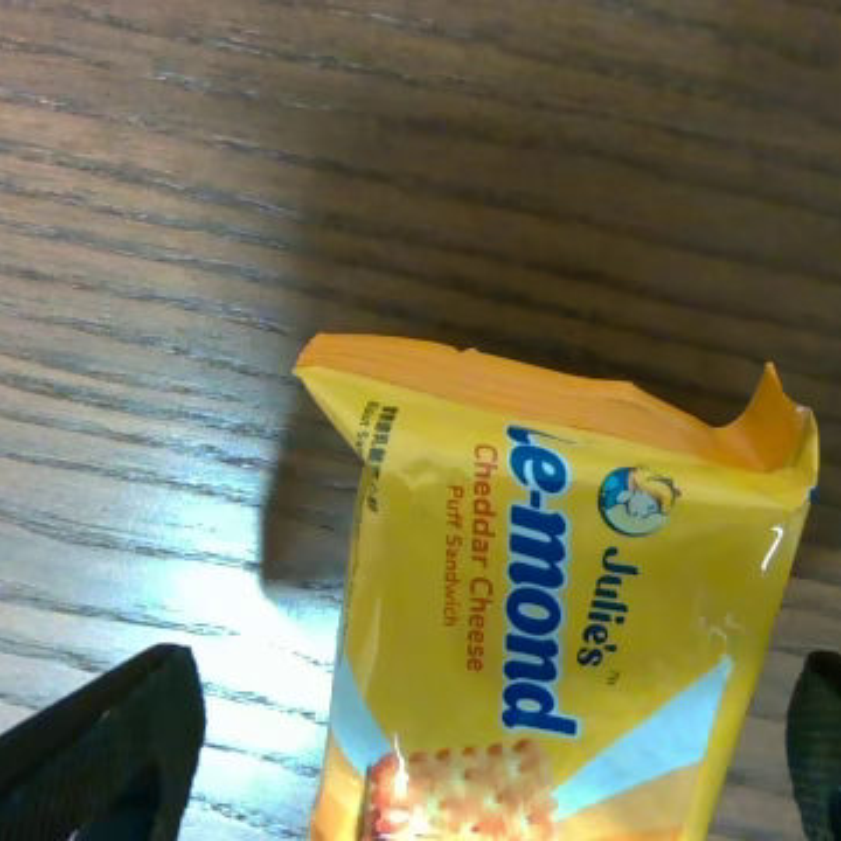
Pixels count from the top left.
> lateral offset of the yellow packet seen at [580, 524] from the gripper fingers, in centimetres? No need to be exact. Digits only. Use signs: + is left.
-1
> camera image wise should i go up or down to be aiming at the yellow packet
up
